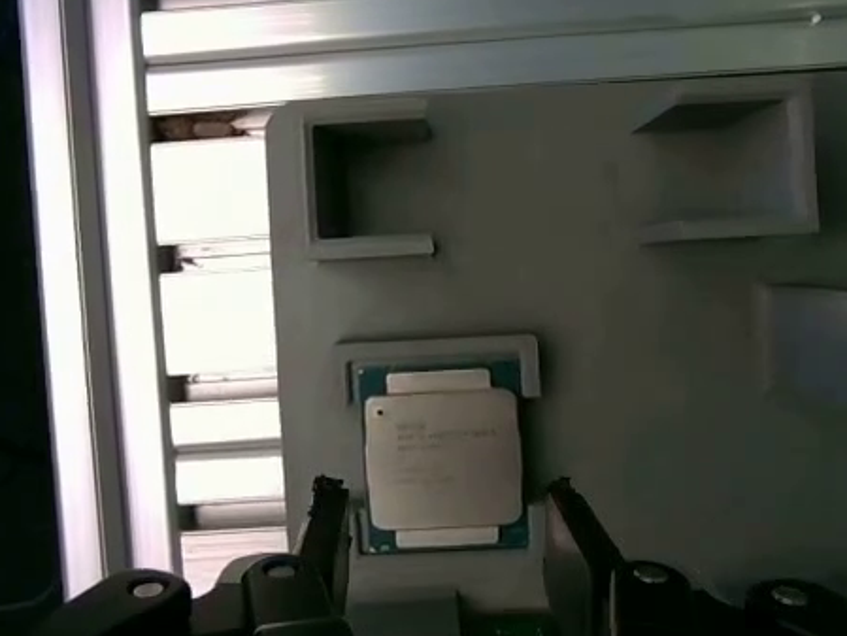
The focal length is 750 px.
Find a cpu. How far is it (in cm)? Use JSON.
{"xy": [442, 461], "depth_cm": 20.5}
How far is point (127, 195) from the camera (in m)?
0.228
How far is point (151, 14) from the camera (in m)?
0.228
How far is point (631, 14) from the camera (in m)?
0.224
